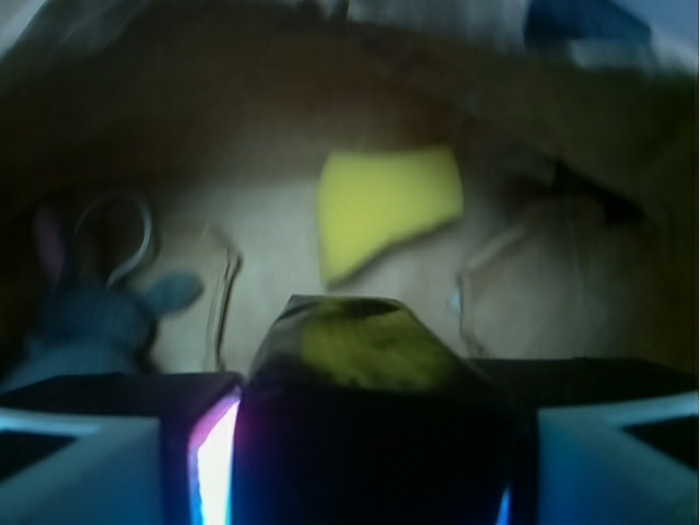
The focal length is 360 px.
* **distance between the yellow sponge located at (388, 203) and point (537, 208):** 70 mm.
